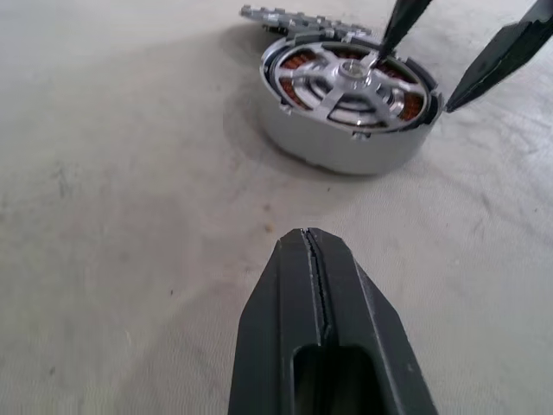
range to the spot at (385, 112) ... 16.0cm.
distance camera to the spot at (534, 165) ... 18.0cm.
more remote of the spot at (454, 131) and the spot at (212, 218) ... The spot at (454, 131).
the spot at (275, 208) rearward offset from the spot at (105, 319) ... 3.8cm.
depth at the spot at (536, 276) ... 13.6cm.
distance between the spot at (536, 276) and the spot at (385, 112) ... 9.4cm.
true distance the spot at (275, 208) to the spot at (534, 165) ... 14.6cm.
